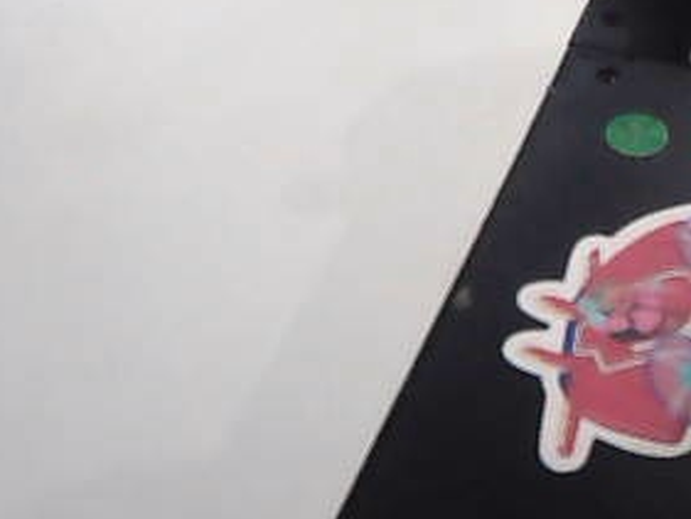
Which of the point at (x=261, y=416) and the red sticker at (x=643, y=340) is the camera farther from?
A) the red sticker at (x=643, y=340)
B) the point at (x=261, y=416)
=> B
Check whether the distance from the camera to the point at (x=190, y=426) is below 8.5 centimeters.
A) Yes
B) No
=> B
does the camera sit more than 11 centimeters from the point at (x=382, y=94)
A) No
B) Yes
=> B
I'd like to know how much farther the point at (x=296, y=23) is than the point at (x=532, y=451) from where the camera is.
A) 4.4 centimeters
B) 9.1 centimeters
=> B
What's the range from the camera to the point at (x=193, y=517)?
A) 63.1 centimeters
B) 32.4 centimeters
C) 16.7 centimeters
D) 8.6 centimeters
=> C
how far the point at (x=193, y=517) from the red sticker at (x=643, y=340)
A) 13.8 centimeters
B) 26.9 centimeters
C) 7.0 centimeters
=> C
